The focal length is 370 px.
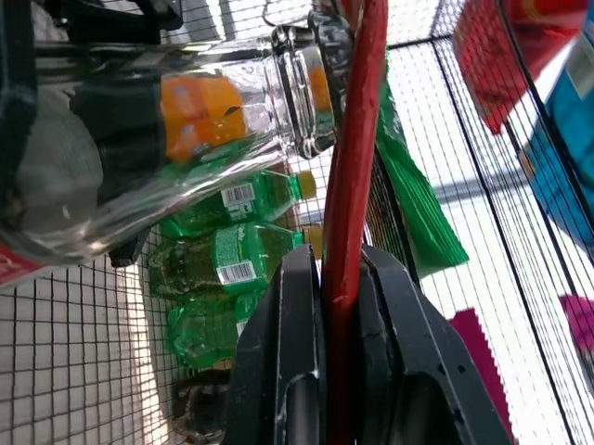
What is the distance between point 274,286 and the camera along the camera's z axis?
0.076 metres

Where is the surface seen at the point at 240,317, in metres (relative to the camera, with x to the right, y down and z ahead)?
(-0.046, 0.088, 0.334)

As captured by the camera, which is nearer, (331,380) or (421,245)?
(331,380)

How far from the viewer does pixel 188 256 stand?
13.49 inches

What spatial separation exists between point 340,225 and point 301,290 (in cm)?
1.6

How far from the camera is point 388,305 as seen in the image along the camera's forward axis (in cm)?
6.6

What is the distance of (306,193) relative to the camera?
15.70 inches

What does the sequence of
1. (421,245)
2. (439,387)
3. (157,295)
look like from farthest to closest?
(157,295)
(421,245)
(439,387)

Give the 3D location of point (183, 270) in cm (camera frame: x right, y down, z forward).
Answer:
(-9.9, 4.5, 33.7)

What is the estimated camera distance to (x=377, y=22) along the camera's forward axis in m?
0.065

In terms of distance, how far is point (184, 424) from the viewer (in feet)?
1.075

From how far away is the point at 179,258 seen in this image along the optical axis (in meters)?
0.346

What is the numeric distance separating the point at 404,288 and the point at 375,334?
0.042ft

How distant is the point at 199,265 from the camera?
33.2cm

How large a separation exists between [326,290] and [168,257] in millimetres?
310

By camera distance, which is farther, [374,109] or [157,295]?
[157,295]

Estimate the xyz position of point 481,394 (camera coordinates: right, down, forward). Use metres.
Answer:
(0.029, 0.027, 0.056)

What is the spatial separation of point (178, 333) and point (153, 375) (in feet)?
0.161

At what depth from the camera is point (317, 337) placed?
0.063m

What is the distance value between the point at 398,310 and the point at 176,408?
325 mm

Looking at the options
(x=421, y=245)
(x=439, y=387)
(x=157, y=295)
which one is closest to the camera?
(x=439, y=387)

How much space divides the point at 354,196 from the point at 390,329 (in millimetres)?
24

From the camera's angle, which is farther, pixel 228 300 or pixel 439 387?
pixel 228 300
